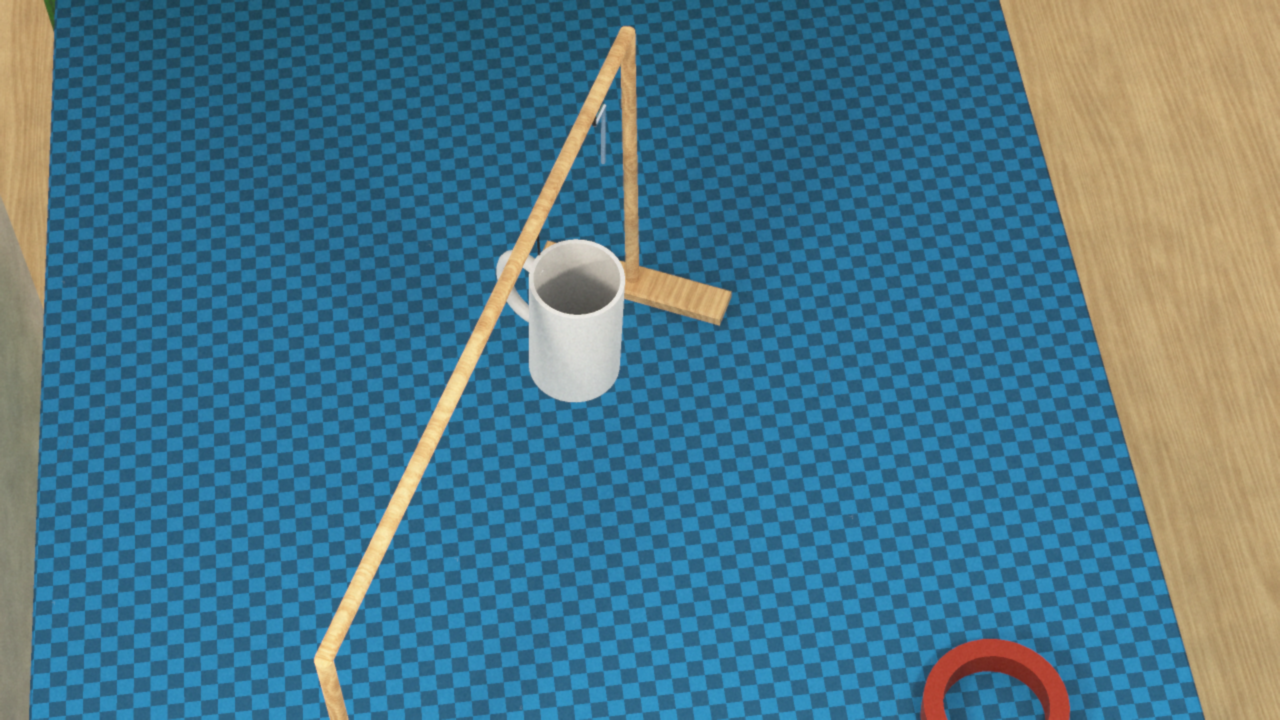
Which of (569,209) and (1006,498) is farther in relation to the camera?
(569,209)

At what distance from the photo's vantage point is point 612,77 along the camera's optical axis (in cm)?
160.8

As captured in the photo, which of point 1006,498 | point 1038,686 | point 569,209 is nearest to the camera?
point 1038,686

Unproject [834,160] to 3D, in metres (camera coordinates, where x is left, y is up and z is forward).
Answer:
(-0.166, 0.170, 1.958)

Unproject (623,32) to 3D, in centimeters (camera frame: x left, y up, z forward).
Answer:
(1.2, 23.2, 162.7)

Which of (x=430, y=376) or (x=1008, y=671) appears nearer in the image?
(x=1008, y=671)

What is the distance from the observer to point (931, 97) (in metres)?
1.997

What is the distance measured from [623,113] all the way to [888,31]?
0.427m

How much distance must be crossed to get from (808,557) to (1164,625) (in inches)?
10.52

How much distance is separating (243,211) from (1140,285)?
1242 mm

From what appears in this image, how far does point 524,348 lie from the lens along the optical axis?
1849mm

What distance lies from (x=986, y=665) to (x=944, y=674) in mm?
39

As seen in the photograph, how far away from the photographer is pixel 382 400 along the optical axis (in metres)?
1.821

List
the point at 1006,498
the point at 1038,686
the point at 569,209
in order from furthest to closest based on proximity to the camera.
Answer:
the point at 569,209
the point at 1006,498
the point at 1038,686

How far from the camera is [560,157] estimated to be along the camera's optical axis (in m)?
1.562

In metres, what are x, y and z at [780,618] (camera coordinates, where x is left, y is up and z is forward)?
(-0.104, -0.192, 1.706)

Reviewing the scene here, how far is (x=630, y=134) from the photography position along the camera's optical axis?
1.718m

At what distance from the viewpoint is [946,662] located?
5.436 feet

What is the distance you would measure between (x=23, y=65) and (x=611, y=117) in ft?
4.143

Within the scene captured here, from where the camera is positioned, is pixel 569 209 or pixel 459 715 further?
pixel 569 209

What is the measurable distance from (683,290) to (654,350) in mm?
57

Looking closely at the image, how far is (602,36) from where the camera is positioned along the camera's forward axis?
2.042 meters

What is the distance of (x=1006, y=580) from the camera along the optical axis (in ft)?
5.651
